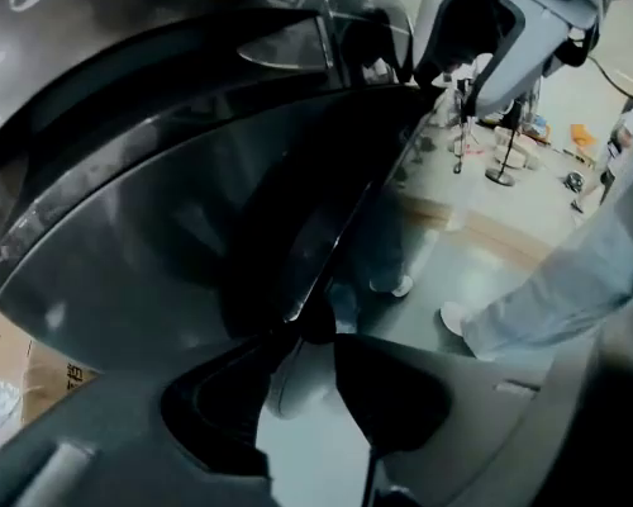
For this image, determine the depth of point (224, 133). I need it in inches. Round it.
Around 3 in.

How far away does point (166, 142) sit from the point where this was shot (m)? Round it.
Around 0.07 m.

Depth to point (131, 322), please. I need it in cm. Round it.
Around 7 cm.

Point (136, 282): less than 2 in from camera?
No.

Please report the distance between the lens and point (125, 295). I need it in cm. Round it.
Around 7 cm.

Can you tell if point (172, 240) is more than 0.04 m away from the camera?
Yes.

